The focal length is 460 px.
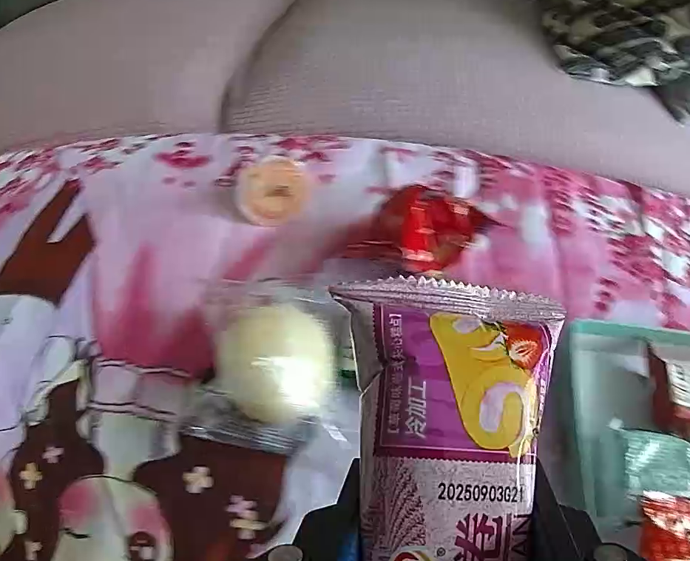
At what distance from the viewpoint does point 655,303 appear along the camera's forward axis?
0.279m

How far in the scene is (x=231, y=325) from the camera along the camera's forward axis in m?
0.210

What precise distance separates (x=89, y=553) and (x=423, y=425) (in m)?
0.203

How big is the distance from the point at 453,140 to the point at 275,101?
0.176 meters

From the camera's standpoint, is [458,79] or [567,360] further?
[458,79]

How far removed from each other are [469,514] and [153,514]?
178mm

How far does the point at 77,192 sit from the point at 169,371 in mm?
186

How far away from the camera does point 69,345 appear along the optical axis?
0.234m

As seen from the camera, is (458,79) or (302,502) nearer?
(302,502)

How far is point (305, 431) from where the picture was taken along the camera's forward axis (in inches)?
8.59

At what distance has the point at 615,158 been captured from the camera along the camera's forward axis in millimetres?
388

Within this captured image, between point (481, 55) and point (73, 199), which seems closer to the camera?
point (73, 199)

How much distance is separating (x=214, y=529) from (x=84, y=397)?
106 millimetres

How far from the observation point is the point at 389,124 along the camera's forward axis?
1.280 ft

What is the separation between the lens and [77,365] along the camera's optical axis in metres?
0.229

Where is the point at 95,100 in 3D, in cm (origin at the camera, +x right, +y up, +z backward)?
(-28.6, 20.8, -42.7)

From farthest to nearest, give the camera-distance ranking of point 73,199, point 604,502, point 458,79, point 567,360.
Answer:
1. point 458,79
2. point 73,199
3. point 567,360
4. point 604,502

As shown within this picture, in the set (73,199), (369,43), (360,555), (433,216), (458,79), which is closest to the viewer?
(360,555)

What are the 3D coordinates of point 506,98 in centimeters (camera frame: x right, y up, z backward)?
(15.2, 19.0, -41.7)

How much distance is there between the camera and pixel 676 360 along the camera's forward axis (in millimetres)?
240

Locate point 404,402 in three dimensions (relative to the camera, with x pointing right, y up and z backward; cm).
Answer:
(1.2, -2.5, -9.1)

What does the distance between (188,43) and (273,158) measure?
14.25 inches

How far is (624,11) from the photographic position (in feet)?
1.367
